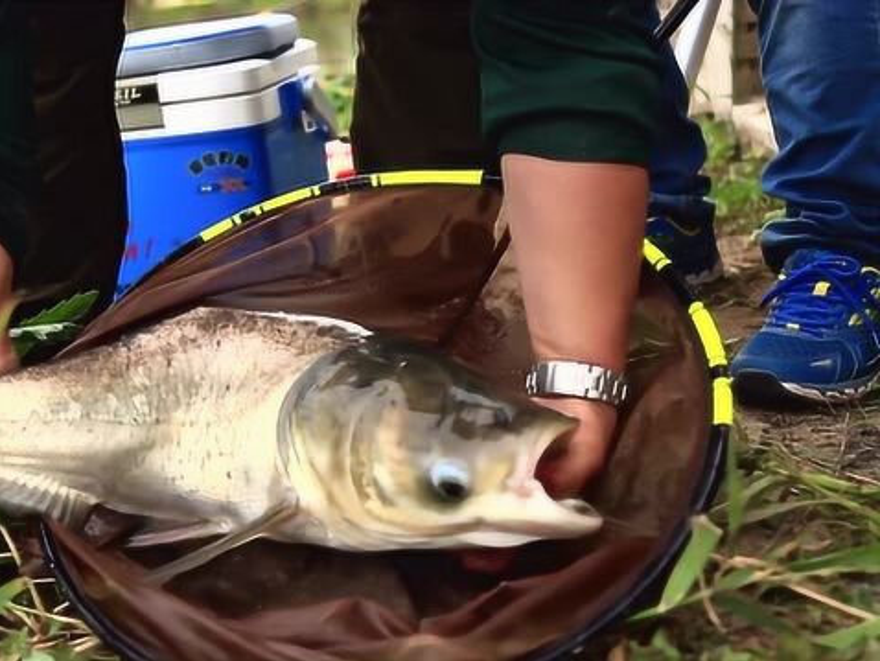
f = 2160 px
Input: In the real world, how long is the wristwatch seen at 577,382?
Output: 0.07 m
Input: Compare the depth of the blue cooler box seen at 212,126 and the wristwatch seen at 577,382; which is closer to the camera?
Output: the wristwatch
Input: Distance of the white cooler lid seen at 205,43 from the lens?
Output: 2.17 m
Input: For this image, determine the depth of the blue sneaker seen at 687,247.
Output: 2.10 m
